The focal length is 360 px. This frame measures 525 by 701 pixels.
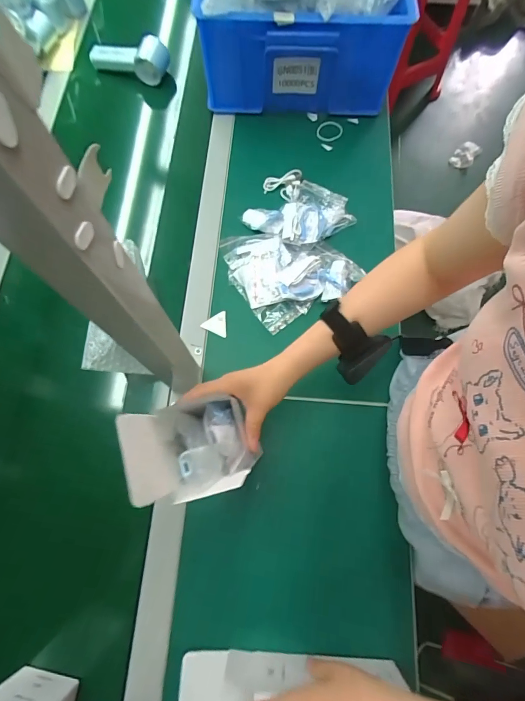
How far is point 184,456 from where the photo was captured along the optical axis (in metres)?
0.343

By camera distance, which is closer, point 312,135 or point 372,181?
point 312,135

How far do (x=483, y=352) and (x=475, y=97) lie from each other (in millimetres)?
2170

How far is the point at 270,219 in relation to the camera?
0.591 meters

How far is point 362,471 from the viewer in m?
0.502

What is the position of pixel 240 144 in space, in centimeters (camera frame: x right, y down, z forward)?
(-4.6, -42.5, 74.3)

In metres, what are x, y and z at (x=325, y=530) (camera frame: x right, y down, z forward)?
(0.082, 0.237, 0.473)

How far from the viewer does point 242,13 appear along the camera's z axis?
52.8 cm

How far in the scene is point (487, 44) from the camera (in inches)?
78.20

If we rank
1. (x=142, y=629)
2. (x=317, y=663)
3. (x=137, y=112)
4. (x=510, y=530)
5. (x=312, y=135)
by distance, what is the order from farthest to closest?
(x=137, y=112) → (x=312, y=135) → (x=142, y=629) → (x=317, y=663) → (x=510, y=530)

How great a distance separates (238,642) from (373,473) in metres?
0.264

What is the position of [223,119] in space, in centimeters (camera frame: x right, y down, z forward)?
(-7.5, -44.1, 68.7)

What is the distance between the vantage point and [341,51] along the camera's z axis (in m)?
0.588

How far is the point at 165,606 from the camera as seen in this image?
547mm

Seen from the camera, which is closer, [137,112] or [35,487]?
[35,487]

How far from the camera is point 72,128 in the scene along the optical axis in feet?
2.854

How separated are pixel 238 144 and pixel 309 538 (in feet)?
2.401

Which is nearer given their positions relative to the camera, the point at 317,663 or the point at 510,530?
the point at 510,530

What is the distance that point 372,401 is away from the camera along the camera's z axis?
1.728 feet

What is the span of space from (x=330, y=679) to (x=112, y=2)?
4.748 feet

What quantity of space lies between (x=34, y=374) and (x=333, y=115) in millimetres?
770

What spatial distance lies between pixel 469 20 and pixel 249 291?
2.271 m

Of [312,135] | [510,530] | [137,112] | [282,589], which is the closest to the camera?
[510,530]
